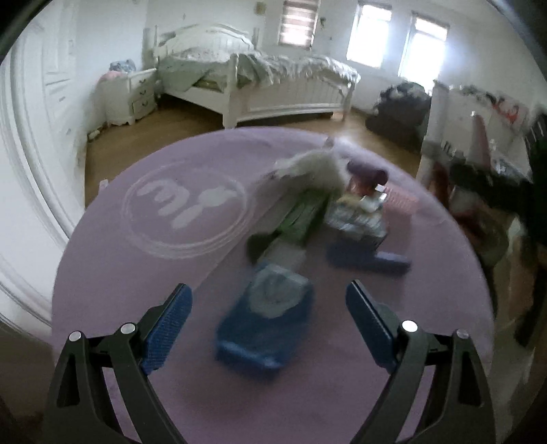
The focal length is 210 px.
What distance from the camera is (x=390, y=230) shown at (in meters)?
0.233

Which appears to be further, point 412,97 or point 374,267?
point 412,97

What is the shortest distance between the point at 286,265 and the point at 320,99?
7.597ft

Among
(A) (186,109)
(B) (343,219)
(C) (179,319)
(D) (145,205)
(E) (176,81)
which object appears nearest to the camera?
(C) (179,319)

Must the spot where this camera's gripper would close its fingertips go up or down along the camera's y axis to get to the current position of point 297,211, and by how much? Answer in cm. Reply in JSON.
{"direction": "up", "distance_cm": 5.2}

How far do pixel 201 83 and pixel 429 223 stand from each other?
199.3cm

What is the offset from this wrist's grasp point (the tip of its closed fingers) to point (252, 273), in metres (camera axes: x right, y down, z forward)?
(-0.013, 0.002, 0.043)

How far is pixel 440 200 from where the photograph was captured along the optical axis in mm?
577

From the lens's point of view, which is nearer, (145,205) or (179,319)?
(179,319)

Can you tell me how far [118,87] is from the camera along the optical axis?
1419mm

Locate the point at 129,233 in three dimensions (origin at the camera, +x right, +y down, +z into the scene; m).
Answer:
(-0.141, 0.004, 0.180)

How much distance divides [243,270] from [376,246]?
13.0 centimetres

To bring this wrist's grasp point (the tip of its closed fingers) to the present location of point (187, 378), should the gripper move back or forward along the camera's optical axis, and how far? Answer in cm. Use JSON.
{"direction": "back", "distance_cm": 2.3}

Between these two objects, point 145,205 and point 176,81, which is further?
point 176,81

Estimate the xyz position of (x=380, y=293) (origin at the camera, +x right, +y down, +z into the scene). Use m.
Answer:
(0.105, 0.061, 0.172)

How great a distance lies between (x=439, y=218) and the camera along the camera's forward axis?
0.867 feet

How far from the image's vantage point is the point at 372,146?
6.487ft

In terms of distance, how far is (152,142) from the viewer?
1.477m

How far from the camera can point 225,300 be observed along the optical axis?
154 mm

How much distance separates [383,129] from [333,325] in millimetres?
2921

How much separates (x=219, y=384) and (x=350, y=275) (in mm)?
144

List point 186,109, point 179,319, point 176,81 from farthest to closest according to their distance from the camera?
point 186,109
point 176,81
point 179,319

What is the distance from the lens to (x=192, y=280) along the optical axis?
16.0cm

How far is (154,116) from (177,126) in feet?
1.955

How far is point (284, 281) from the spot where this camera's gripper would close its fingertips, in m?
0.027

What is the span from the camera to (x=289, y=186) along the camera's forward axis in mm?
231

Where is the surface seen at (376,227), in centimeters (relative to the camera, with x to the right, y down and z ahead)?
(9.8, -0.1, 17.5)
